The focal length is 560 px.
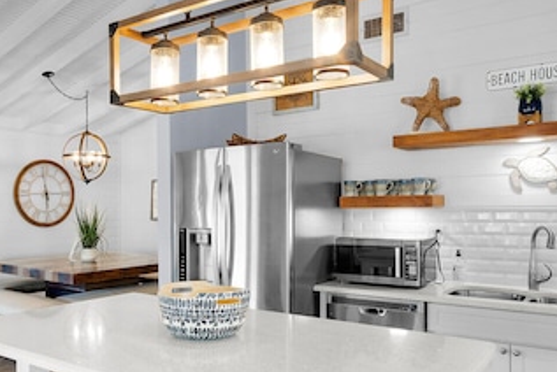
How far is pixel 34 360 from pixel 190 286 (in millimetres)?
631

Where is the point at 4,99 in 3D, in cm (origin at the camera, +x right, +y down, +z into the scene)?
(-322, -101, 633)

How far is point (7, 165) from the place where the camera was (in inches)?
280

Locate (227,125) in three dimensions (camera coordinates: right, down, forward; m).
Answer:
(-0.43, -0.49, 4.57)

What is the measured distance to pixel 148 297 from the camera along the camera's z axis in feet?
8.57

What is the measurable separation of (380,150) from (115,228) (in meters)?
5.69

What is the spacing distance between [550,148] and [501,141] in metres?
0.29

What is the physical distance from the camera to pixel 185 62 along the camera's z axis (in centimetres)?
416

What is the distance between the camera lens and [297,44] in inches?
180

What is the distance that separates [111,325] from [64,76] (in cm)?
484

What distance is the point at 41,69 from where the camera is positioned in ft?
19.0

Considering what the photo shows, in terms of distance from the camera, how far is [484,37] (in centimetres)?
383

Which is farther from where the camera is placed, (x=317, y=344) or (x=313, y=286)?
(x=313, y=286)

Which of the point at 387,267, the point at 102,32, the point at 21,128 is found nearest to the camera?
the point at 387,267

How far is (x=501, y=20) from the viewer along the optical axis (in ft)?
12.4

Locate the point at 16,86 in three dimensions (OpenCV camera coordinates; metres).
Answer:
(-2.96, -1.11, 6.12)

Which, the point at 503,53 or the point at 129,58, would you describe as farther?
the point at 129,58

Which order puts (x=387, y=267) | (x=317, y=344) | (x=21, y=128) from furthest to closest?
1. (x=21, y=128)
2. (x=387, y=267)
3. (x=317, y=344)

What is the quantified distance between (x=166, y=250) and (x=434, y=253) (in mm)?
1903

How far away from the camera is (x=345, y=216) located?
14.1 feet

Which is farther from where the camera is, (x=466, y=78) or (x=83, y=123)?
(x=83, y=123)

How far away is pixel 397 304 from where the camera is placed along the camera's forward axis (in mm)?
3347

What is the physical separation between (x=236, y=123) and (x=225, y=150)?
0.94m
